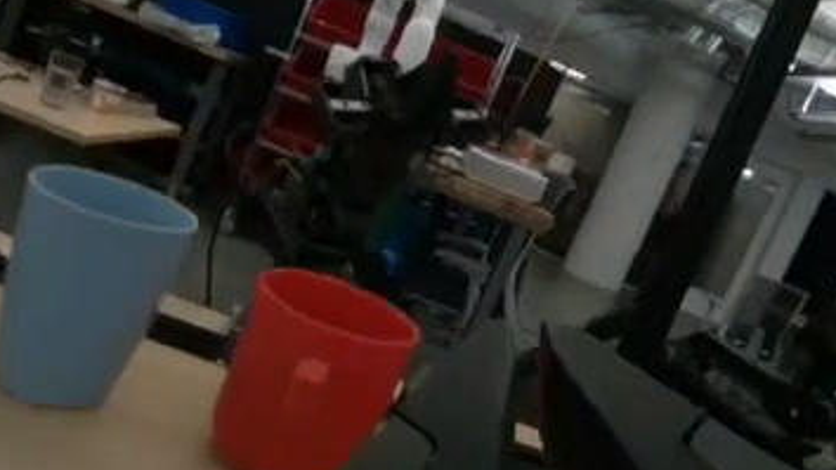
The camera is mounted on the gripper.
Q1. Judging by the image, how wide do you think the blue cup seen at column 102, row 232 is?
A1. Close to 6.6 centimetres.

